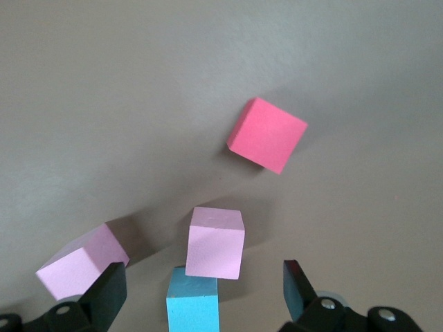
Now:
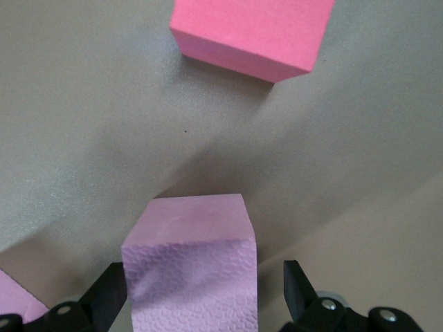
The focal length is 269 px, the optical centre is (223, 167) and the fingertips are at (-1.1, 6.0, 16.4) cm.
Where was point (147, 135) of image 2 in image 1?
[198, 175]
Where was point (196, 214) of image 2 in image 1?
[219, 217]
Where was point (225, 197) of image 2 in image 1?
[232, 211]
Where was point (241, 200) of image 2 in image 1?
[240, 214]
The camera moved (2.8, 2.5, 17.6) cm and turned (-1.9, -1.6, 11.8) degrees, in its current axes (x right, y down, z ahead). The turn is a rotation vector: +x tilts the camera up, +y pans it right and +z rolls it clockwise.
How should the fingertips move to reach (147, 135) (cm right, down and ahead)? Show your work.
Same point in image 1: (198, 175)
Lens distortion: small
Corrected for the turn = (198, 175) rotated by (1.9, 1.6, -11.8) degrees = (207, 170)
Disparity in x = 207 - 147 = 60 px
Pixels from centre = 207 - 223 = -16 px
Depth = (focal length * move right - pixels from centre * move ahead) / disparity = (269 * 2.8 - (-16) * 17.6) / 60 = (753.2 - (-281.6)) / 60 = 1034.8 / 60 = 17.2 cm
Right of the camera = (x - centre x) * depth / focal length = (147 - 223) * 17.2 / 269 = -4.9 cm
Down from the camera = (y - centre y) * depth / focal length = (135 - 167) * 17.2 / 269 = -2.0 cm
Offset = (right, down, depth) - fingertips = (-4.9, -2.0, 17.2) - (-1.1, 6.0, 16.4) = (-3.8, -8.0, 0.8) cm
Between the fingers? no
